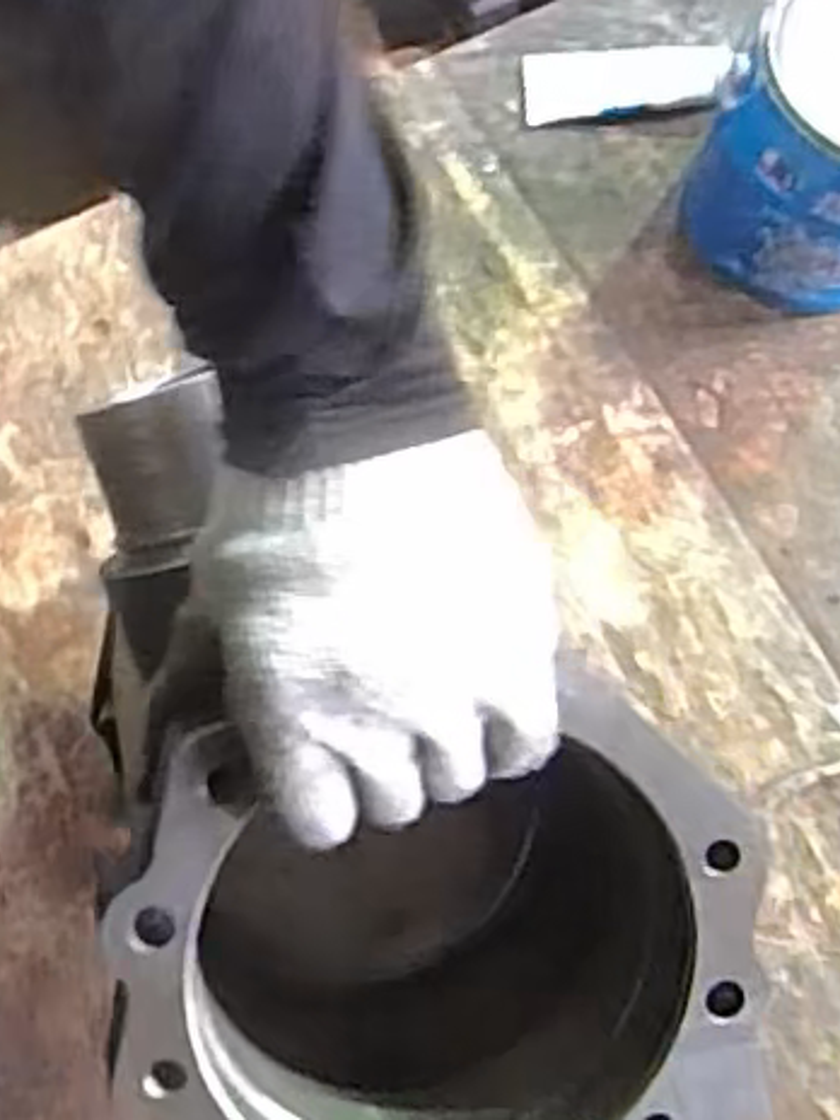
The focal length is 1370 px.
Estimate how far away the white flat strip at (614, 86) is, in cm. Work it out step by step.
Opposite edges: (520, 90), (728, 76)
Physical span ≈ 14.1 cm
Span in pixels = √((728 − 520)² + (90 − 76)²) = 208 px
Distance = focal length × physical span ÷ span in pixels = 1370 × 14.1 ÷ 208 = 92.9 cm
